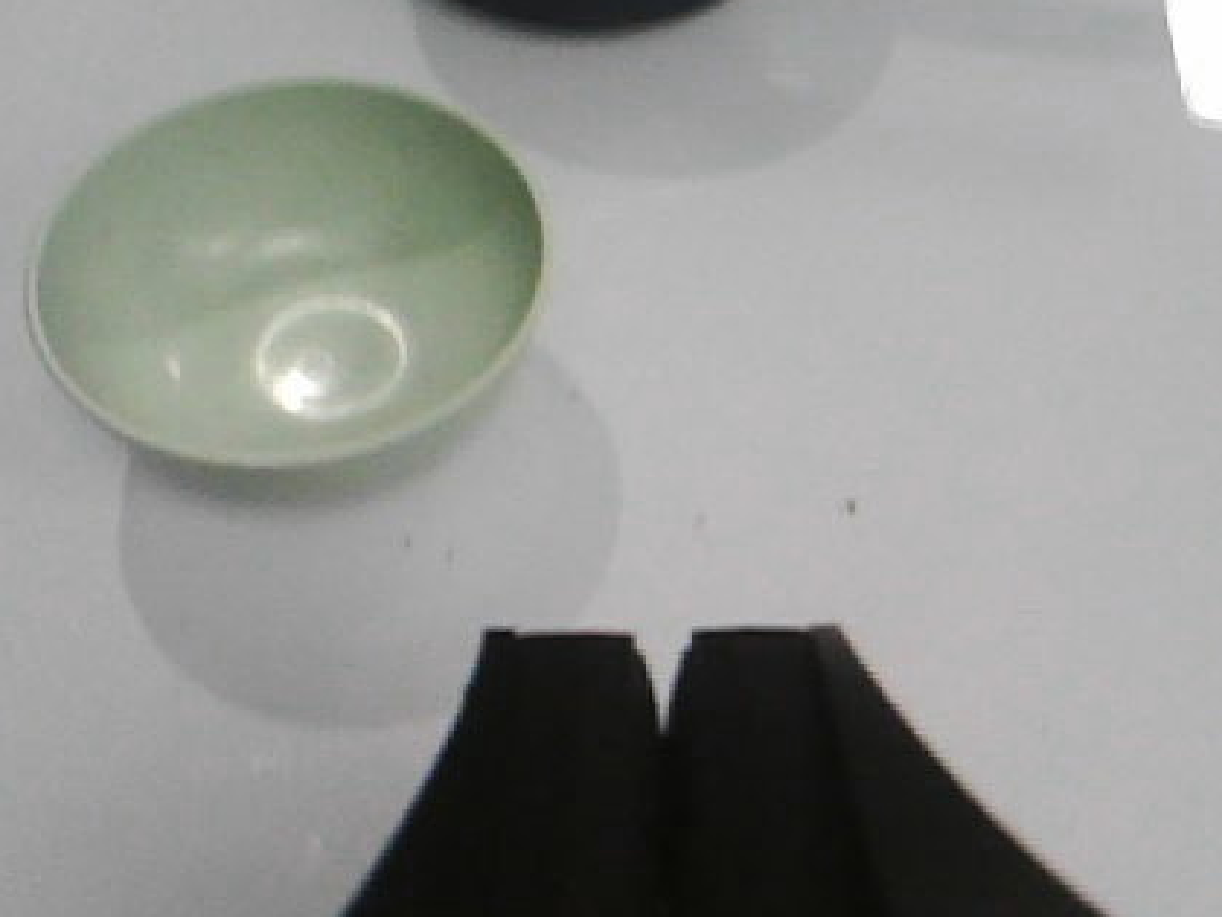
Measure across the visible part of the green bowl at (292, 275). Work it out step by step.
True size: about 13.5 cm
Edges: (30, 275), (542, 275)
Apparent size = 542 - 30 = 512 px
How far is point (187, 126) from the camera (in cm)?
42.3
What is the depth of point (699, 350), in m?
0.44
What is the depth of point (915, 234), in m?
0.47
